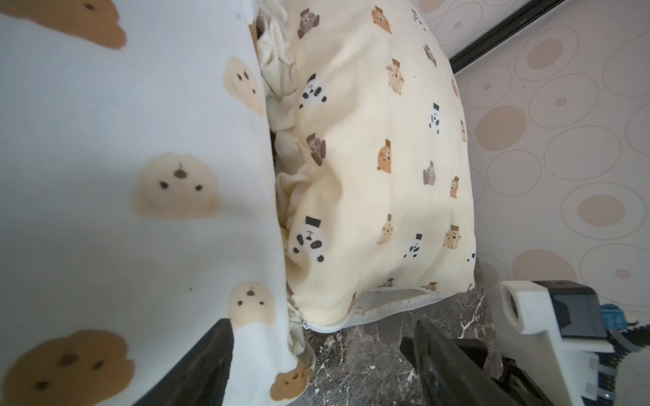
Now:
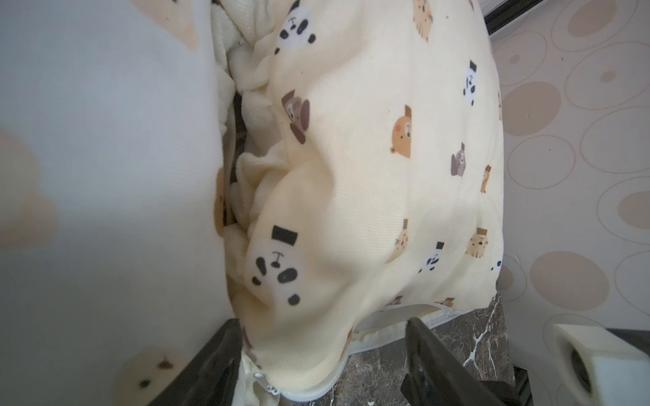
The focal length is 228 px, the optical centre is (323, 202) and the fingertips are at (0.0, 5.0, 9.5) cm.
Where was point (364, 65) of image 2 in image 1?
[358, 117]
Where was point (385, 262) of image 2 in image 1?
[377, 243]
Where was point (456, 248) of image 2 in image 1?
[434, 240]
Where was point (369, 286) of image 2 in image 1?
[368, 260]
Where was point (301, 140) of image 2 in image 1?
[319, 163]
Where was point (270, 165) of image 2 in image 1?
[299, 180]
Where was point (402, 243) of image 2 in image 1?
[388, 230]
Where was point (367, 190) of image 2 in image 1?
[362, 194]
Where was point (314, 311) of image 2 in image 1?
[332, 267]
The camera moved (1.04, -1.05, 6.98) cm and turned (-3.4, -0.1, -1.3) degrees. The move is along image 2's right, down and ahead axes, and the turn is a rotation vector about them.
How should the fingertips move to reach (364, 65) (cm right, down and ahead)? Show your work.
In image 1: (358, 117)
Lens distortion: small
With the camera's turn undone = (358, 117) rotated by (3.4, 0.1, 1.3) degrees = (361, 102)
Shift in y = 102 − 65 = 37 px
Pixels from centre = 102 − 202 = -100 px
Depth = (focal length × move down − pixels from centre × move ahead) / shift = (228 × (-1.05) − (-100) × 6.98) / 37 = (-239.4 − (-698)) / 37 = 458.6 / 37 = 12.4 cm
Right of the camera ≈ 2.3 cm
Down from the camera ≈ -7.0 cm
From the fingertips = (right, down, depth) − fingertips = (2.3, -7.0, 12.4) − (0.0, 5.0, 9.5) = (2.3, -12.0, 2.9) cm
Would the fingertips close on that exact spot? no
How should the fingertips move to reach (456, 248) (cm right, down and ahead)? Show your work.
In image 1: (434, 240)
Lens distortion: small
With the camera's turn undone = (434, 240) rotated by (3.4, 0.1, 1.3) degrees = (433, 229)
Shift in x = 433 − 456 = -23 px
Pixels from centre = 433 − 323 = 110 px
Depth = (focal length × move right − pixels from centre × move ahead) / shift = (228 × 1.04 − 110 × 6.98) / (-23) = (237.12 − 767.8) / (-23) = -530.68 / (-23) = 23.1 cm
Right of the camera ≈ 13.5 cm
Down from the camera ≈ 4.4 cm
From the fingertips = (right, down, depth) − fingertips = (13.5, 4.4, 23.1) − (0.0, 5.0, 9.5) = (13.5, -0.6, 13.6) cm
Would the fingertips close on that exact spot? no
